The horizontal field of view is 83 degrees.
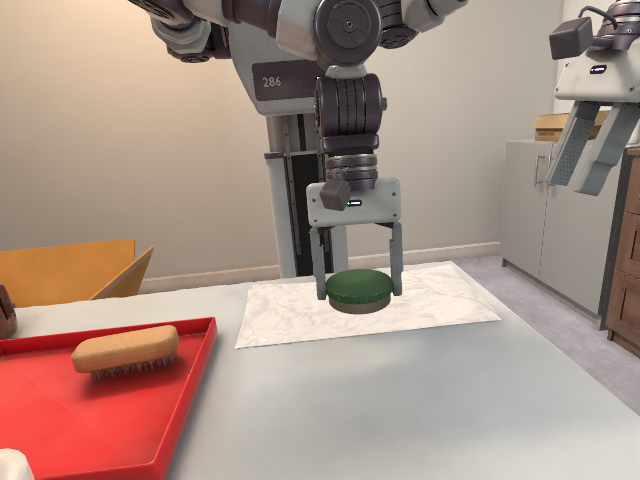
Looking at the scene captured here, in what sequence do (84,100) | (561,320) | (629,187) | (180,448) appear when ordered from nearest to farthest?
(180,448) → (629,187) → (561,320) → (84,100)

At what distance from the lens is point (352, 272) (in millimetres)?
496

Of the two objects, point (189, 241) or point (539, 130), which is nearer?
point (539, 130)

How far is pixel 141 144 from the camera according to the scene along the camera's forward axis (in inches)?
86.91

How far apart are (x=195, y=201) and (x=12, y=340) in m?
1.997

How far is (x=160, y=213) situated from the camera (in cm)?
233.6

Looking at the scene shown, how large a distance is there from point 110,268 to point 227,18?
851mm

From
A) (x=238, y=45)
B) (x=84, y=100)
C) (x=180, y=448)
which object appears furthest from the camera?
(x=84, y=100)

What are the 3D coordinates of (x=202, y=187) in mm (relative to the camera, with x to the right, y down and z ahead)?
(-744, -333, 2308)

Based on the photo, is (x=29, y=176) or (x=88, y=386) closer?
(x=88, y=386)

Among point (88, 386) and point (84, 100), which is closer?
point (88, 386)

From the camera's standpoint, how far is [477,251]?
2.561 m

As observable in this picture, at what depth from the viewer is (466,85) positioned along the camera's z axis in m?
2.246

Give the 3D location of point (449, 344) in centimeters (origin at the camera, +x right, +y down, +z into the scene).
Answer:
(13.3, 10.7, 37.5)

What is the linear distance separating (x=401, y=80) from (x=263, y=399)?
7.404ft

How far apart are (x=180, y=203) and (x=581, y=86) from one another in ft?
7.475

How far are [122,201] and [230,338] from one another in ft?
7.296

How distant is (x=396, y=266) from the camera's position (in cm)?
45.2

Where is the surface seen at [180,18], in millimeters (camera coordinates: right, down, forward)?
(-164, -260, 428)

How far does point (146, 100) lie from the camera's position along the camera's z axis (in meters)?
2.139

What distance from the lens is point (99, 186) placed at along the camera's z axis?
2.260m

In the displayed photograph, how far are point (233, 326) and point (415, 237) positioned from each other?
220.4cm

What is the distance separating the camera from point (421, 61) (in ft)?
7.176
